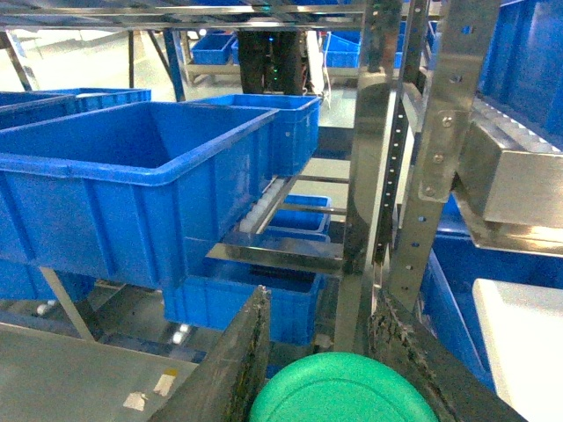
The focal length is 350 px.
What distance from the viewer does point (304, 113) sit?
0.912 meters

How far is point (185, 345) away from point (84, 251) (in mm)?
554

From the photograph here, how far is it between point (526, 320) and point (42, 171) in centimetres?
56.9

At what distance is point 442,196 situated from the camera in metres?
0.501

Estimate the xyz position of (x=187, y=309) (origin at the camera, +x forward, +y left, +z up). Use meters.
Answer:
(0.953, 0.272, -0.250)

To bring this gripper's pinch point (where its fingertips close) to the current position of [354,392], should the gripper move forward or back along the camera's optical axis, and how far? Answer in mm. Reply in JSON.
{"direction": "back", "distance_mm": 31}

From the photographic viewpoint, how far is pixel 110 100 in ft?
3.553

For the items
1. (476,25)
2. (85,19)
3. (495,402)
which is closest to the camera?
(495,402)

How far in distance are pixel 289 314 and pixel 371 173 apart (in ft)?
1.675

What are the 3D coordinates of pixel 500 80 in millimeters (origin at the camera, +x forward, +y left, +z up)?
(620, -376, 242)

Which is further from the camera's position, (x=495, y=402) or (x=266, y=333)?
(x=266, y=333)

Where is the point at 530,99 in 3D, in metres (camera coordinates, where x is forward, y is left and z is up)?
(0.487, -0.336, 0.163)

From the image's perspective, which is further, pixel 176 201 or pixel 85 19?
pixel 85 19

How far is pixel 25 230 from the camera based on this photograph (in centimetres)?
47.6

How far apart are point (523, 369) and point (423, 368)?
1.210 feet

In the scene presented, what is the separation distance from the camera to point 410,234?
0.556m

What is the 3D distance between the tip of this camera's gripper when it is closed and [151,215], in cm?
35.4

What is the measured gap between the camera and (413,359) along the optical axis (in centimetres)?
7.0

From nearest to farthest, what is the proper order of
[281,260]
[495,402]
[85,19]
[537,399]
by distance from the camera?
1. [495,402]
2. [537,399]
3. [281,260]
4. [85,19]

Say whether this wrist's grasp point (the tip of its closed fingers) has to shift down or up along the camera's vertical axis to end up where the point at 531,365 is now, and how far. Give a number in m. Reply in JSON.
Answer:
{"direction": "down", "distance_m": 0.126}

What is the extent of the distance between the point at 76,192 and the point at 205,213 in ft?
0.542

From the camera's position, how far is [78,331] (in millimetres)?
906

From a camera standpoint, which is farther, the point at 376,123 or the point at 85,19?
the point at 85,19

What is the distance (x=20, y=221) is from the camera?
468 mm

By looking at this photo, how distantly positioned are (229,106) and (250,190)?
0.784 feet

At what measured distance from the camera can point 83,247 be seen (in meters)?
0.461

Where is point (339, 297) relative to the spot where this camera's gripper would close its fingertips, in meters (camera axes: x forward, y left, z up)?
(0.528, -0.083, -0.122)
